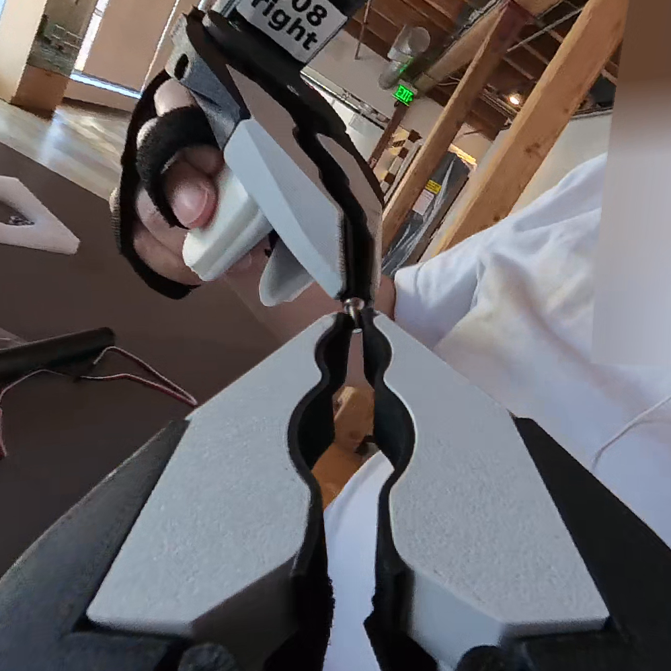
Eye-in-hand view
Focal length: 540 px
From this vantage point, how far off is the spot at x=397, y=393 in m?
Answer: The spot at x=397, y=393 lies at roughly 0.101 meters from the camera.
Give the range difference of the spot at x=187, y=412 relative to the spot at x=455, y=425. In m, please.
Answer: Along the optical axis, the spot at x=187, y=412 lies beyond the spot at x=455, y=425 by 0.263 meters.
What's the distance from my viewpoint to the spot at x=139, y=498 in m?
Answer: From the lens, the spot at x=139, y=498 is about 0.081 meters away.
Please tell me the depth of the spot at x=218, y=462 as seen from the camera. In m, please.
Answer: In this image, the depth of the spot at x=218, y=462 is roughly 0.087 meters.
Ranking the spot at x=87, y=368 and the spot at x=251, y=83 by distance from the camera, which comes out farther?
Answer: Comparing the spot at x=251, y=83 and the spot at x=87, y=368, the more distant object is the spot at x=87, y=368.
Please give distance of the spot at x=455, y=425 from the spot at x=187, y=412. In m, please.
Answer: Between the spot at x=455, y=425 and the spot at x=187, y=412, the distance is 0.290 meters.
